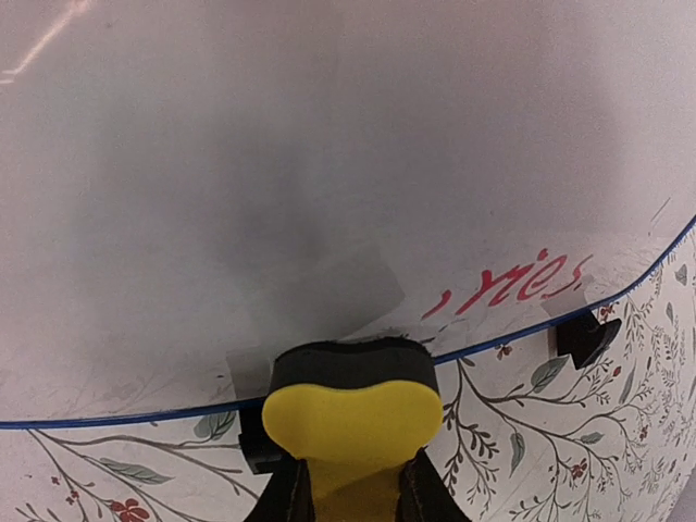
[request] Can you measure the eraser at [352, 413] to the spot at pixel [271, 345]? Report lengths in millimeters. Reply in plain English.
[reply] Between the eraser at [352, 413] and the spot at pixel [271, 345], the distance is 26 mm.
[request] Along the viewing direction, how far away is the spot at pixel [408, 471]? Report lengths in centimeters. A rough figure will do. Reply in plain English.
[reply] The spot at pixel [408, 471] sits 8 cm from the camera.
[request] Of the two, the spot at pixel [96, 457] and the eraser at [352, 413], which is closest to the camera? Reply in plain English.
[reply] Of the spot at pixel [96, 457] and the eraser at [352, 413], the one in front from the camera's view is the eraser at [352, 413].
